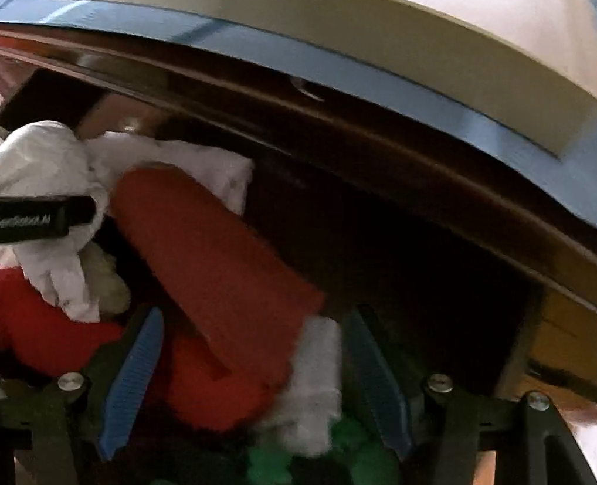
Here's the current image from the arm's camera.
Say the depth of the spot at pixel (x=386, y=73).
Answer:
About 4.1 in from the camera.
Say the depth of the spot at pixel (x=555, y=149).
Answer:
About 3.5 in from the camera.
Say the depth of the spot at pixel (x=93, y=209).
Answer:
About 7.9 in from the camera.
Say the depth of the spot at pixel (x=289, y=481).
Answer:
About 6.2 in from the camera.
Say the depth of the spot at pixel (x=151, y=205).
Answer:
About 7.5 in from the camera.
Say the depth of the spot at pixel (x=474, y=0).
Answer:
About 5.2 in from the camera.
